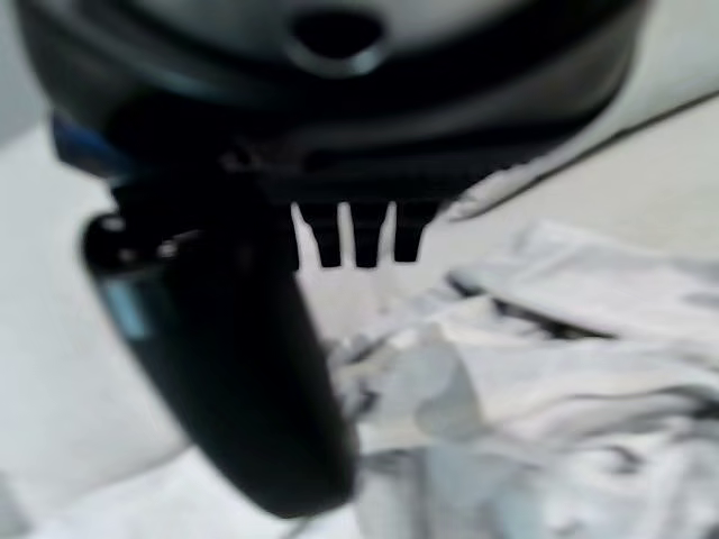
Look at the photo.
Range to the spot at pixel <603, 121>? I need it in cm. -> About 42.6 centimeters from the camera.
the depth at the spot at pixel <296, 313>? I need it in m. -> I'd say 0.091 meters.
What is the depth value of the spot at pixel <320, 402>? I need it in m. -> About 0.103 meters.
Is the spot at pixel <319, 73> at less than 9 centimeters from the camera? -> Yes
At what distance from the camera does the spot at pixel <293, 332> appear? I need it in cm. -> The camera is 9.1 centimeters from the spot at pixel <293, 332>.
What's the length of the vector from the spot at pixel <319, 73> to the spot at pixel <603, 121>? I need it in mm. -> Just about 519 millimeters.
